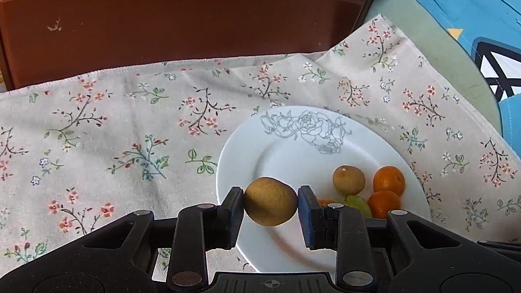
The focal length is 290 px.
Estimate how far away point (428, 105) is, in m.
0.316
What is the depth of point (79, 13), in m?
0.206
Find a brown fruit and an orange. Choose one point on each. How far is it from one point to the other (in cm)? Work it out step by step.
Brown fruit: pixel (349, 180), depth: about 23.6 cm
Orange: pixel (388, 178), depth: about 24.4 cm
Gap in the image plane: about 4.0 cm
Depth gap = 24.4 - 23.6 = 0.8 cm
Total distance = sqrt(gap in the image plane^2 + depth gap^2) = sqrt(4.0^2 + 0.8^2) = 4.1 cm
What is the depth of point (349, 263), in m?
0.066
